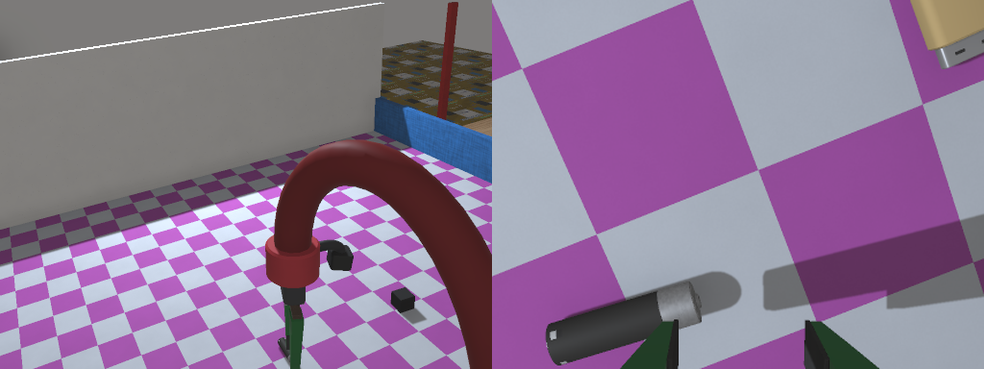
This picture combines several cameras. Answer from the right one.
<question>Tell me the end-effector-frame translation to the plug. Report lengths in centimeters.</question>
<answer>Right 6.6 centimetres, up 9.7 centimetres and forward 1.7 centimetres</answer>
<question>Would you need to slide right to line up with the battery? Yes or no?</question>
<answer>No</answer>
<question>How much does the wrist need to advance for the fingertips to be even with the battery? Report lengths in centimeters.</question>
<answer>Roughly 1.4 centimetres</answer>
